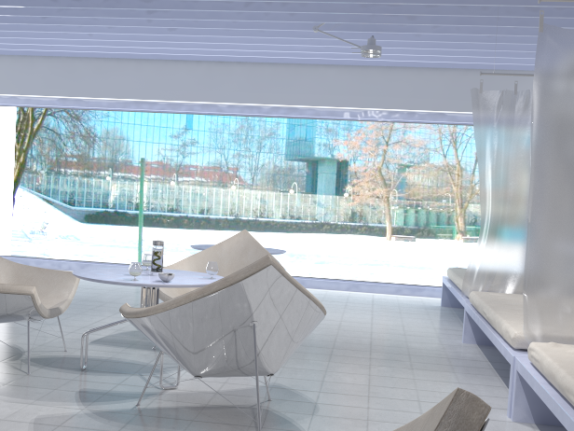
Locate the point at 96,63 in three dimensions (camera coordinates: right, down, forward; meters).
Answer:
(-2.16, -1.72, 9.33)

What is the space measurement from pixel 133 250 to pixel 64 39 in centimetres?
344

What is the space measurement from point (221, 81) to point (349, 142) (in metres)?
2.31

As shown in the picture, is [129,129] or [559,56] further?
[129,129]

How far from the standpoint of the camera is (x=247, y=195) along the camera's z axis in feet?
36.0

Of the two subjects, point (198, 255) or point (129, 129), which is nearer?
point (198, 255)

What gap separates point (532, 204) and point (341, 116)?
536 centimetres

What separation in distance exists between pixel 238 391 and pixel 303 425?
64 cm

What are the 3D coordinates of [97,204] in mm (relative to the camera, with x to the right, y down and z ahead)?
(-2593, -148, 11186)

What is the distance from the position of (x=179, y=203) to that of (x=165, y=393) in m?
7.19

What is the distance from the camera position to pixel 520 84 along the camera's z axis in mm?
8837

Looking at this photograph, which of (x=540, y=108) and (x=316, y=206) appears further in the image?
(x=316, y=206)

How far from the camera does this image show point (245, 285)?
3234 millimetres

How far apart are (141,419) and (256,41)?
5214 millimetres

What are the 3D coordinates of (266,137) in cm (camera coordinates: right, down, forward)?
(-28, -102, 1093)

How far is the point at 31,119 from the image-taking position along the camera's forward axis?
37.0 ft

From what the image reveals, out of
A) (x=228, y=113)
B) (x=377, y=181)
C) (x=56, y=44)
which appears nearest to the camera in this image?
(x=56, y=44)

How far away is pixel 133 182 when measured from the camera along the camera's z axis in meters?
11.1

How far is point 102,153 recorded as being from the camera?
11168mm

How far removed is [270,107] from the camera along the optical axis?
30.4 feet

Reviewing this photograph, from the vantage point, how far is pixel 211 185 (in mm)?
11009

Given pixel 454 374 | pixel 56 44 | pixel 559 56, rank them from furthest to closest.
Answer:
pixel 56 44, pixel 454 374, pixel 559 56

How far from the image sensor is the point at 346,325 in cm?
664
